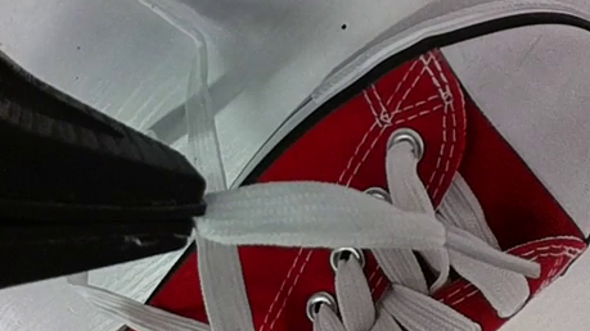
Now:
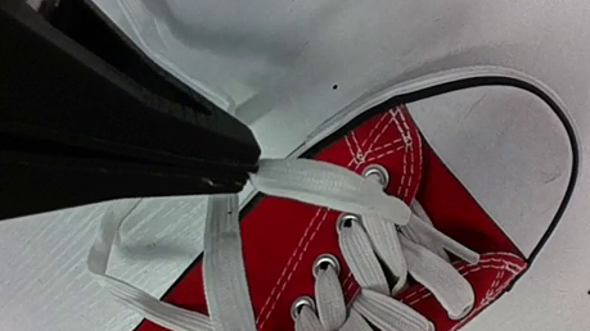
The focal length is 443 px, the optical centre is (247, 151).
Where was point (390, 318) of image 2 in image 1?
[427, 322]
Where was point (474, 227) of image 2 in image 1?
[531, 207]
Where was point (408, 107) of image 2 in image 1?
[444, 52]
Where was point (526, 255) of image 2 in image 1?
[586, 235]
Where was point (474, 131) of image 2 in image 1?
[530, 84]
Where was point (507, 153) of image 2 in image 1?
[569, 112]
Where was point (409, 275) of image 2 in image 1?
[451, 269]
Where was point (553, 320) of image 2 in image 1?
out of view
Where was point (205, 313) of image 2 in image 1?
[202, 320]
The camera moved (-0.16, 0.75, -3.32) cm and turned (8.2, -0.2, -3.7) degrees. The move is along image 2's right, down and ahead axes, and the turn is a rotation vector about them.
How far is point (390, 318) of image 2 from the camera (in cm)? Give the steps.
Match in image 1: (427, 322)
Lens distortion: too large to triangulate
Estimated depth ≈ 12.1 cm
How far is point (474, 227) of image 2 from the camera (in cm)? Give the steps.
Match in image 1: (531, 207)
Lens distortion: too large to triangulate
Estimated depth ≈ 12.3 cm
